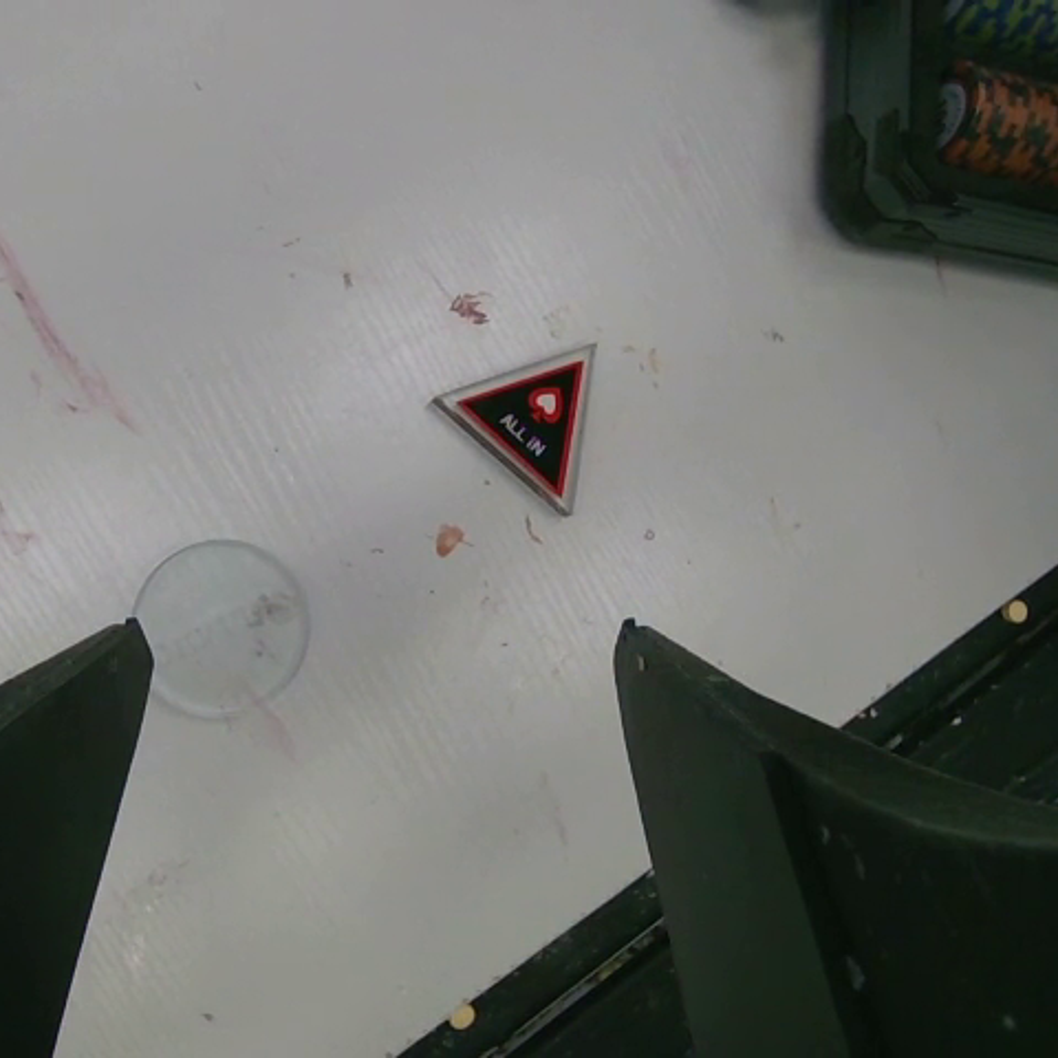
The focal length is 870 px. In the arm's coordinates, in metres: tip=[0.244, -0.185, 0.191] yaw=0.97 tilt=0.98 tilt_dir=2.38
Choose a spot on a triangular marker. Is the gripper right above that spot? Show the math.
Triangular marker: pixel (525, 413)
Where the gripper would land: (287, 632)
Offset right in the picture ≈ 0.090 m
Offset up in the picture ≈ 0.084 m
Picture right, in the arm's axes = (cos(yaw), sin(yaw)) = (cos(0.97), sin(0.97)) = (0.565, 0.825)
Picture up, in the arm's axes = (-sin(yaw), cos(yaw)) = (-0.825, 0.565)
Move = offset right × picture right + offset up × picture up = 0.090 × (0.565, 0.825) + 0.084 × (-0.825, 0.565) = (-0.018, 0.122) m
Goal = tip + move = (0.244, -0.185) + (-0.018, 0.122) = (0.226, -0.063) m
Distance to move = √((-0.018)² + 0.122²) = 0.123 m
Lined up (within 0.02 m)? 0.123 ≥ 0.02, so no
